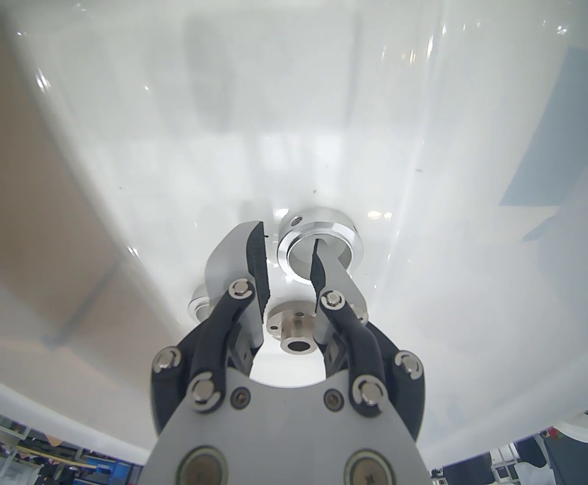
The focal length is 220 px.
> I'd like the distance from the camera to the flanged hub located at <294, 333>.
about 16.8cm
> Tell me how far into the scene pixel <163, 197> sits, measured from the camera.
about 12.1cm
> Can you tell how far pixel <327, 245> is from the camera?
about 12.3cm
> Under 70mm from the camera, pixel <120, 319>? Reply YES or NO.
NO
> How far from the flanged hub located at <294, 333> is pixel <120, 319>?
about 12.4cm
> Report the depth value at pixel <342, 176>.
about 11.2cm
